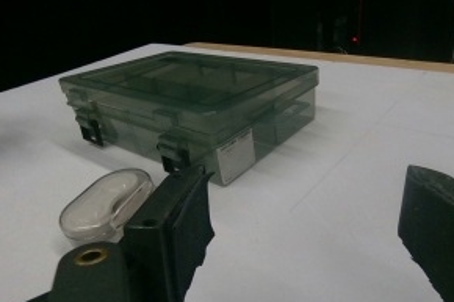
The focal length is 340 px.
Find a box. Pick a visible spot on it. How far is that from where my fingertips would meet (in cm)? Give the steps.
Where the fingertips would meet: at (304, 201), depth ~ 11.2 cm
Box: at (191, 108), depth ~ 21.3 cm
Ahead = object depth - fingertip depth = 21.3 - 11.2 = 10.1 cm
Right of the fingertips ~ -6.3 cm
Down from the fingertips ~ -5.2 cm
Total distance = sqrt(ahead**2 + right**2 + down**2) = sqrt(10.1**2 + (-6.3)**2 + (-5.2)**2) = 13.0 cm
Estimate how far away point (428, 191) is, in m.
0.088
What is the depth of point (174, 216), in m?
0.076
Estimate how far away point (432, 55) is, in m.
1.496
